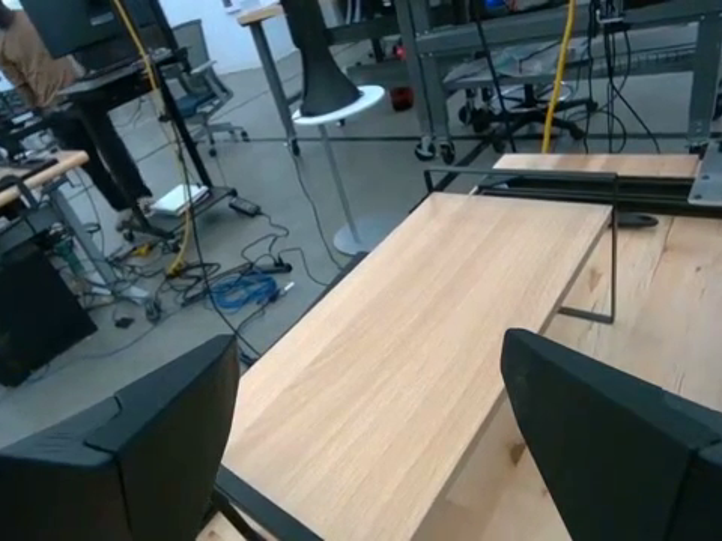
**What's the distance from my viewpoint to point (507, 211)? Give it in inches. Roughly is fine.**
21 in.

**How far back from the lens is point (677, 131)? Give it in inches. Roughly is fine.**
93 in.

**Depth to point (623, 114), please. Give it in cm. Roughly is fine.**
273 cm.

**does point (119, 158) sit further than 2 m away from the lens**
Yes.

